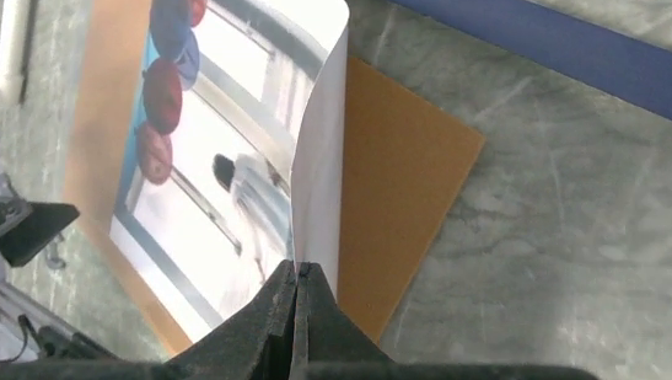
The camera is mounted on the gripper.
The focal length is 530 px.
Which has more distance from the camera: the spot at pixel column 26, row 135 or the spot at pixel column 251, row 362?
The spot at pixel column 26, row 135 is further.
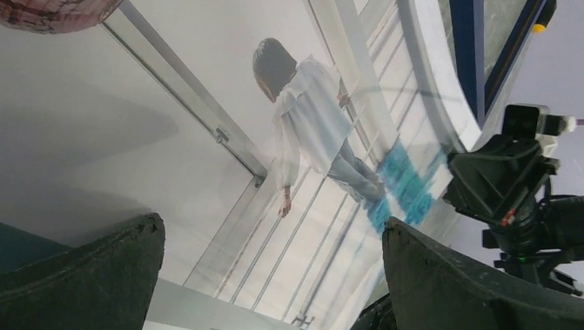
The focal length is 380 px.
Which has more distance from the camera: the spot at pixel column 500, row 75 or the spot at pixel column 153, row 148?
The spot at pixel column 500, row 75 is further.
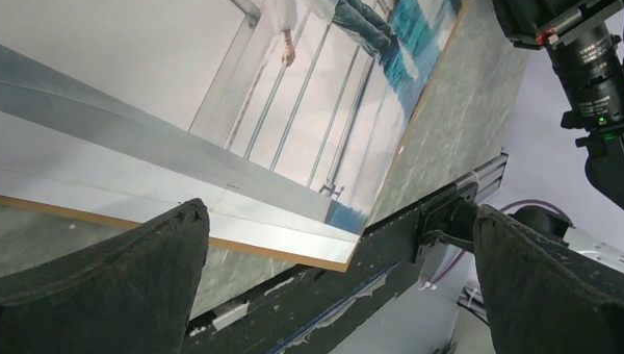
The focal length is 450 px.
Which has more distance from the camera: the spot at pixel column 521, row 250 or the spot at pixel column 282, row 192?
The spot at pixel column 282, row 192 is further.
